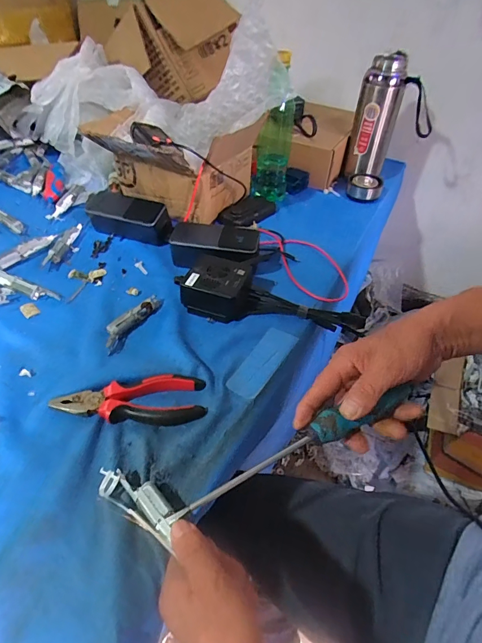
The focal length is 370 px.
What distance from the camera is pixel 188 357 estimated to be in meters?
0.453

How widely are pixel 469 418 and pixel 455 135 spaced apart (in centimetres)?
62.6

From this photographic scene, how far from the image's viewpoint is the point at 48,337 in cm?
47.6

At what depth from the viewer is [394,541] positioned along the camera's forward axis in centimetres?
41.1

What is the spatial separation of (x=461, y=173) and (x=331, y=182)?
0.977ft

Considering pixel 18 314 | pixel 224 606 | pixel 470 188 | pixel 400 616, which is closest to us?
pixel 224 606

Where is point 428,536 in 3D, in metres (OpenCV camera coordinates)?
(0.205, 0.235, 0.410)

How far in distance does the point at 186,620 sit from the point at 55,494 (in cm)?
16.2

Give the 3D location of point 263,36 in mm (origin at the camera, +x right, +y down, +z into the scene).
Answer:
(33, -406, 535)

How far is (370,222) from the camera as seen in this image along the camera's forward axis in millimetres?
730

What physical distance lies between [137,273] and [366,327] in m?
0.699

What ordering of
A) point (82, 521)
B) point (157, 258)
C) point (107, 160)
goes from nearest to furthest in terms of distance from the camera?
point (82, 521)
point (157, 258)
point (107, 160)

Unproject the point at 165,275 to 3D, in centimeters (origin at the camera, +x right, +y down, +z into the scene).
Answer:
(-11.3, -6.9, 56.1)

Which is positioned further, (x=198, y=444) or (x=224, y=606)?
(x=198, y=444)

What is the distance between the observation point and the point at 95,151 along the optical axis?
0.721 metres

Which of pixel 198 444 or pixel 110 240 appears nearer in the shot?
pixel 198 444

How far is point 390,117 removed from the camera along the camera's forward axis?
68.4 cm

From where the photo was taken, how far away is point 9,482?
0.348 metres

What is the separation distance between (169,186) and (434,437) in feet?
2.679

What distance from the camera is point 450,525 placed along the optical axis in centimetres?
41.6

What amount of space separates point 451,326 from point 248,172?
1.524ft

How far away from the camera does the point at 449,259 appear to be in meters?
0.973

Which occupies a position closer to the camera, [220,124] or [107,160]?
[220,124]
